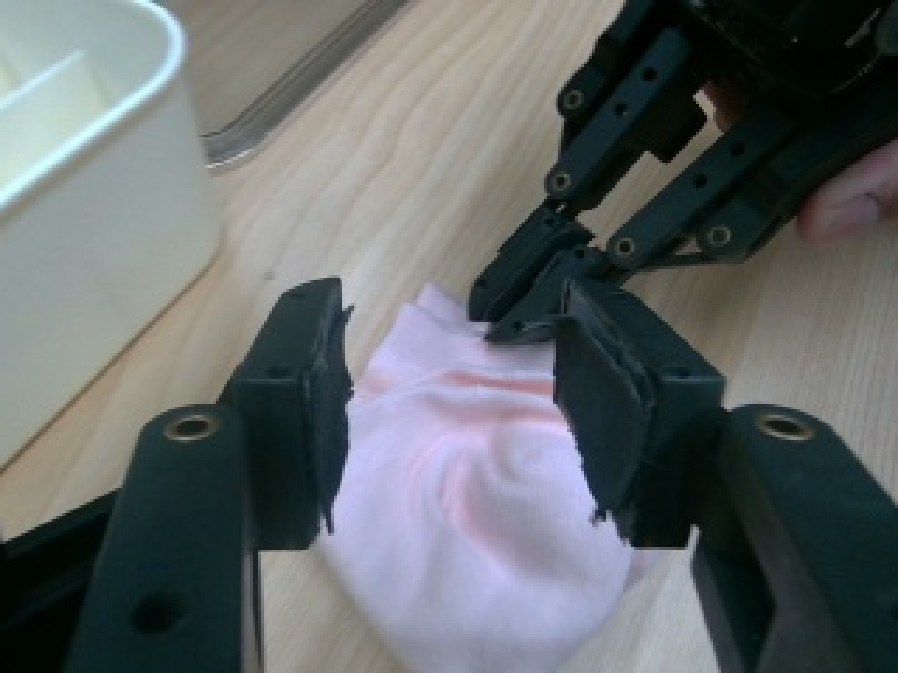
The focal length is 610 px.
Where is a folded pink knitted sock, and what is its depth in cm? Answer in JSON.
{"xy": [475, 506], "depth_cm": 16.1}
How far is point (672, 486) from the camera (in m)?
0.08
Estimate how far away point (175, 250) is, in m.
0.19
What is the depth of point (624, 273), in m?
0.16
